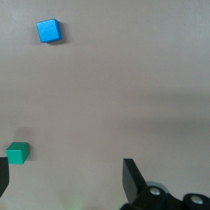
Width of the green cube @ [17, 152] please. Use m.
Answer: 0.068 m
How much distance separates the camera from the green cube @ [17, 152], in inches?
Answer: 22.7 in
